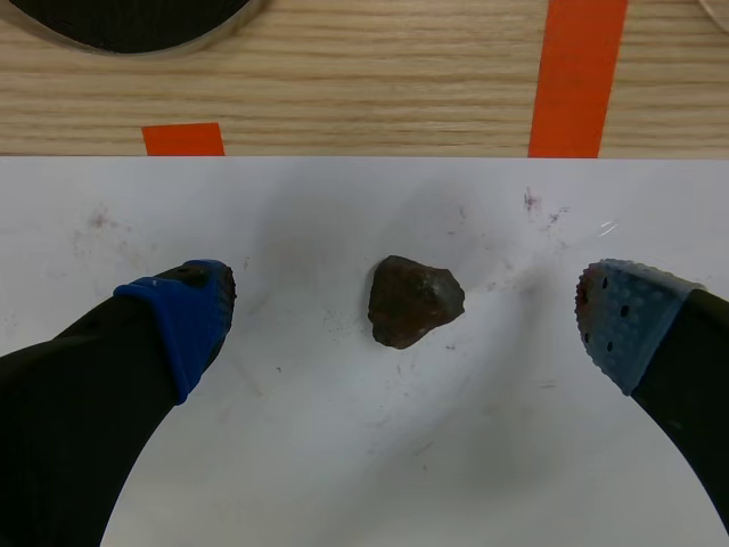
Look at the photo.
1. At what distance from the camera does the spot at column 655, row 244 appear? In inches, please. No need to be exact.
5 in
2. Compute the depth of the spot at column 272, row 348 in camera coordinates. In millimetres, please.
140 mm
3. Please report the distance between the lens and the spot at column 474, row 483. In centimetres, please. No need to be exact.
17 cm
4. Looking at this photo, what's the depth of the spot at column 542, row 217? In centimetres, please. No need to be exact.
13 cm
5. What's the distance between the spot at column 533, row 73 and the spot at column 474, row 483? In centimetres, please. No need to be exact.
14 cm
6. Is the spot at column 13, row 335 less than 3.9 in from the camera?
No
